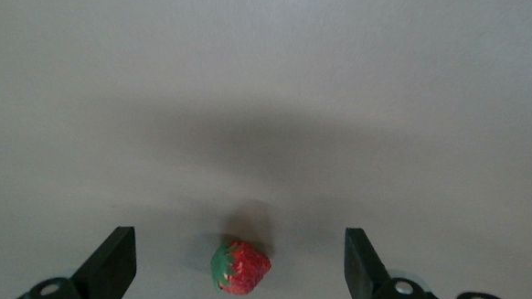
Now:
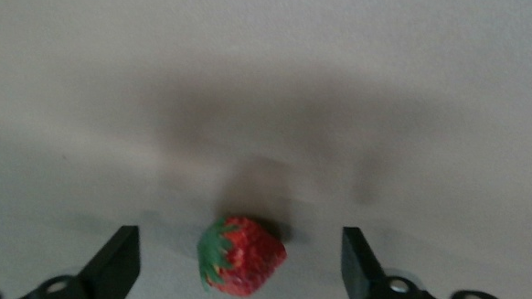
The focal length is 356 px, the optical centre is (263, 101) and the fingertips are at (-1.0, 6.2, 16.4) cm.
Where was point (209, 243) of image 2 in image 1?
[219, 260]
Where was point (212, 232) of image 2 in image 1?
[221, 252]
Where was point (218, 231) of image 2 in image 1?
[225, 251]
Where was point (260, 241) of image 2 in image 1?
[252, 256]
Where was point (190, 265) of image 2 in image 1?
[203, 277]
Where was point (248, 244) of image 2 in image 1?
[245, 258]
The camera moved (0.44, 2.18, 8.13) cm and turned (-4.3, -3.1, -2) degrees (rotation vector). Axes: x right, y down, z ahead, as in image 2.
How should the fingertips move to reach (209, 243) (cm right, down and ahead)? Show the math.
Match in image 1: (219, 260)
Lens distortion: small
Corrected for the turn = (219, 260) rotated by (4.3, 3.1, 2) degrees = (235, 227)
Shift in x = 235 - 209 = 26 px
Pixels from centre = 235 - 263 = -28 px
Depth = (focal length * move right - pixels from centre * move ahead) / shift = (356 * 0.44 - (-28) * 8.13) / 26 = (156.64 - (-227.64)) / 26 = 384.28 / 26 = 14.8 cm
Right of the camera = (x - centre x) * depth / focal length = (209 - 263) * 14.8 / 356 = -2.2 cm
Down from the camera = (y - centre y) * depth / focal length = (243 - 101) * 14.8 / 356 = 5.9 cm
Offset = (right, down, depth) - fingertips = (-2.2, 5.9, 14.8) - (-1.0, 6.2, 16.4) = (-1.2, -0.3, -1.6) cm
Would closing now pinch that exact spot? yes
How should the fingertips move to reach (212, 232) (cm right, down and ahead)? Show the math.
Match in image 1: (221, 252)
Lens distortion: small
Corrected for the turn = (221, 252) rotated by (4.3, 3.1, 2) degrees = (237, 220)
Shift in x = 237 - 212 = 25 px
Pixels from centre = 237 - 263 = -26 px
Depth = (focal length * move right - pixels from centre * move ahead) / shift = (356 * 0.44 - (-26) * 8.13) / 25 = (156.64 - (-211.38)) / 25 = 368.02 / 25 = 14.7 cm
Right of the camera = (x - centre x) * depth / focal length = (212 - 263) * 14.7 / 356 = -2.1 cm
Down from the camera = (y - centre y) * depth / focal length = (232 - 101) * 14.7 / 356 = 5.4 cm
Offset = (right, down, depth) - fingertips = (-2.1, 5.4, 14.7) - (-1.0, 6.2, 16.4) = (-1.1, -0.8, -1.7) cm
Would closing now pinch that exact spot? yes
